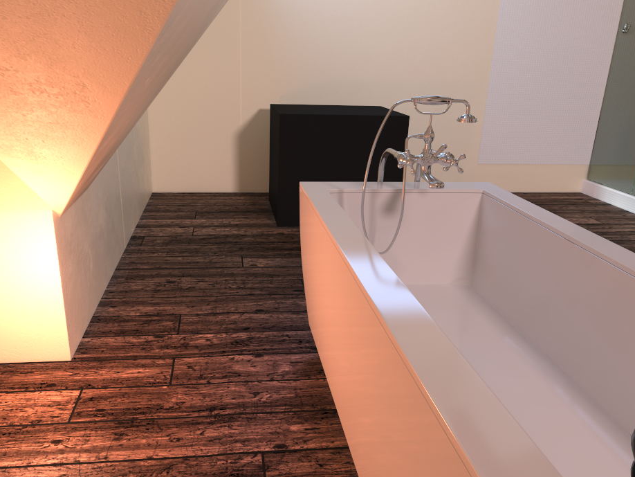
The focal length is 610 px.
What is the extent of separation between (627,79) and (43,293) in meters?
4.85

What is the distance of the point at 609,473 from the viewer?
1.35 m

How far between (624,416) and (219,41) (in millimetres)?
4185

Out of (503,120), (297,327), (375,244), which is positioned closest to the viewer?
(375,244)

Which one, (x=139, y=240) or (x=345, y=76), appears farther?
(x=345, y=76)

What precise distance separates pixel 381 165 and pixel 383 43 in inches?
114

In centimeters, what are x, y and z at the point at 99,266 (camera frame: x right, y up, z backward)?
(-104, -13, -289)

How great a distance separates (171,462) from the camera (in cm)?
178

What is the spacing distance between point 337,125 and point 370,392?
296 cm

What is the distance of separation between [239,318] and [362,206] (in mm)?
877

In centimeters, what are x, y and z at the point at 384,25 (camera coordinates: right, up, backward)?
(54, 172, -502)

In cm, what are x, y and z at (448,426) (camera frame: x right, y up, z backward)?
(18, -26, -85)

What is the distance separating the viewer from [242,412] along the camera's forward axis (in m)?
2.04

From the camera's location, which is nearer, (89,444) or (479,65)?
(89,444)

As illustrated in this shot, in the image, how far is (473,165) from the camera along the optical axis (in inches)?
216

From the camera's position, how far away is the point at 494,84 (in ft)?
17.3

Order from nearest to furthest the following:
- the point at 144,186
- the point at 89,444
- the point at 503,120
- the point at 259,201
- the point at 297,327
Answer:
the point at 89,444 → the point at 297,327 → the point at 144,186 → the point at 259,201 → the point at 503,120

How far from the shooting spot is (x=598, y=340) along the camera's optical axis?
1.66 metres

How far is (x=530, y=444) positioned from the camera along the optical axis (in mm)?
819

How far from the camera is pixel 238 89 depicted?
4993 mm

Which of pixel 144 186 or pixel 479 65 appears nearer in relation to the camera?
pixel 144 186

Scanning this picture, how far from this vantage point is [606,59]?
536cm

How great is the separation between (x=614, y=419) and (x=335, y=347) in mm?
742
